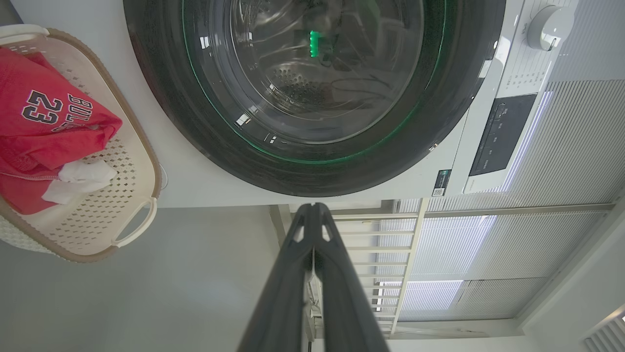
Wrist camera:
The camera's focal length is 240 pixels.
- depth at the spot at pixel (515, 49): 338 millimeters.
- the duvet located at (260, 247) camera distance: Not in view.
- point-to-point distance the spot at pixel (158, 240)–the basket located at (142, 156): 313 millimeters.
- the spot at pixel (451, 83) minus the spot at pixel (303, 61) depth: -73 millimeters.
